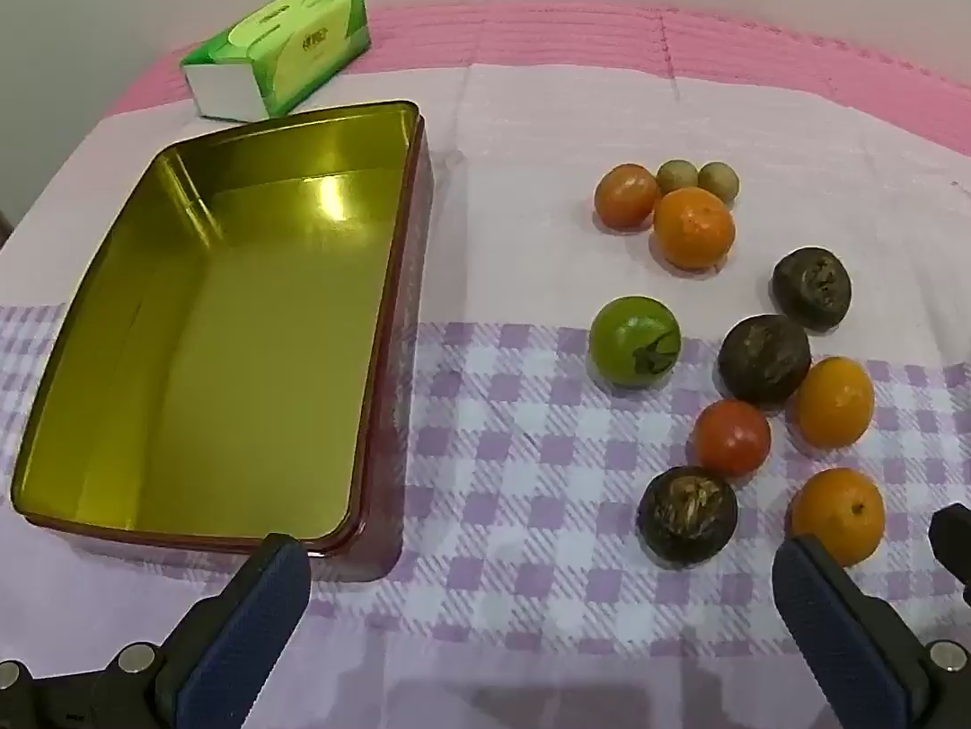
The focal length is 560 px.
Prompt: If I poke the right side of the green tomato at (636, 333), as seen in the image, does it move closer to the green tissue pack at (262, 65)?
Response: yes

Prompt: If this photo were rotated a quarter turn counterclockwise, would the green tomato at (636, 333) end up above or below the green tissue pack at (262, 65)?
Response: above

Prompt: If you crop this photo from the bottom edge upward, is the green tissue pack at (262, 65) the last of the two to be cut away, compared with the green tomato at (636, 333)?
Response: yes

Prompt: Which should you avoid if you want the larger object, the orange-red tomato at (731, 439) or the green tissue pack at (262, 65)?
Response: the orange-red tomato

